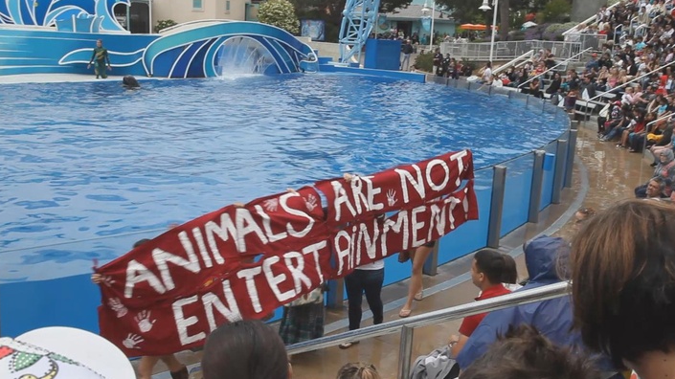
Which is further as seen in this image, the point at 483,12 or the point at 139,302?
the point at 483,12

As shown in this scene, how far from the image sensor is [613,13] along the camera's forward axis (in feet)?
116

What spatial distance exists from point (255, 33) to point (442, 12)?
36.6 metres

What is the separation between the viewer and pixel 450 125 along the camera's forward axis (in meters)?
20.2

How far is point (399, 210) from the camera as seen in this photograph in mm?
6438

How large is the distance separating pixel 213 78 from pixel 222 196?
21.2 metres

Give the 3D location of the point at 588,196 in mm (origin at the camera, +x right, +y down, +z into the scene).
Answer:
(4328, 124, 11870)

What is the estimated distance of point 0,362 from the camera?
1598 mm

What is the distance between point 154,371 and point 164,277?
1163 mm

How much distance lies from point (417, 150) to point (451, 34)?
51.2 meters

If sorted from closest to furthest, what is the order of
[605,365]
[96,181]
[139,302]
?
1. [605,365]
2. [139,302]
3. [96,181]

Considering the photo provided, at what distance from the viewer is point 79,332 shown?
1920 mm

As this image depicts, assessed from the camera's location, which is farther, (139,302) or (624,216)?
(139,302)

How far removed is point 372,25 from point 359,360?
35669 mm

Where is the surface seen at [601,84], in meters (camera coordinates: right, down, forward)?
(9.34, -3.70, 24.31)

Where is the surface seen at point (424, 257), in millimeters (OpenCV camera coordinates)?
(868, 682, 6851)

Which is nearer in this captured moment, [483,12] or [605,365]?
[605,365]

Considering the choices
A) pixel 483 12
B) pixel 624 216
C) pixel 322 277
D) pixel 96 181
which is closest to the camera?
pixel 624 216

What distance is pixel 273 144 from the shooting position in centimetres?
1616

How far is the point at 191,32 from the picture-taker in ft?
98.1

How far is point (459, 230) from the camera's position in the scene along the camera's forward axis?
805 centimetres

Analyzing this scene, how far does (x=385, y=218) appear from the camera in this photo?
6312 millimetres

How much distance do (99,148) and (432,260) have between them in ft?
30.3
